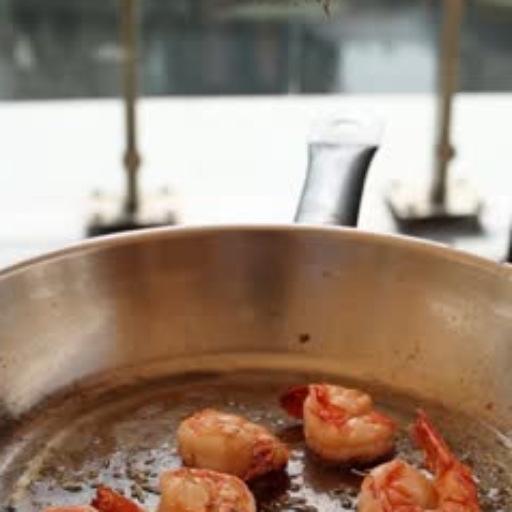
Input: Looking at the pan handle, how wide is it? Give it in millimetres. Tell me briefly.
Output: Best guess: 32 mm.
Input: How far away from the viewer does the pan handle sit? Give it in millimetres. Tell me briefly.
Output: Close to 1018 mm.
